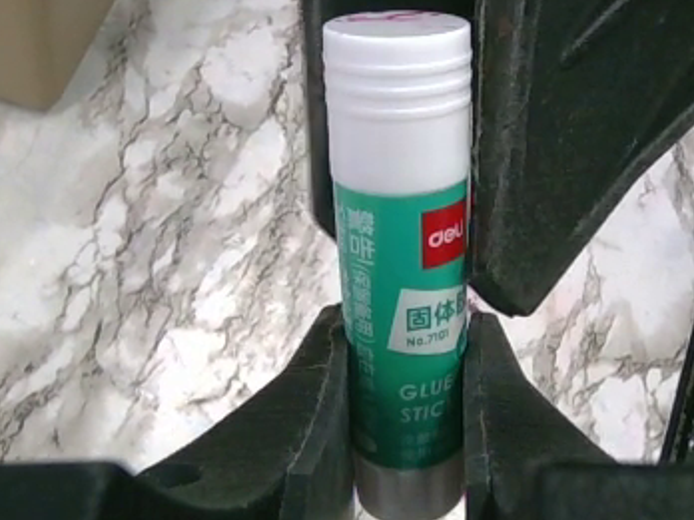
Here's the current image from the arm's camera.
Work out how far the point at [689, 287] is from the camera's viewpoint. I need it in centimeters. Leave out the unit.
50.8
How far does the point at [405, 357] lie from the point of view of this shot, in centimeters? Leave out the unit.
11.3
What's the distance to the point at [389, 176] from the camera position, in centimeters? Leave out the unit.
10.2
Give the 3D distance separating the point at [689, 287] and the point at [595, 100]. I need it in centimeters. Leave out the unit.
44.6
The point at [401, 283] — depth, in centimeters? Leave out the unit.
10.8
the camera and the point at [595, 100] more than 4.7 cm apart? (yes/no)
Yes.
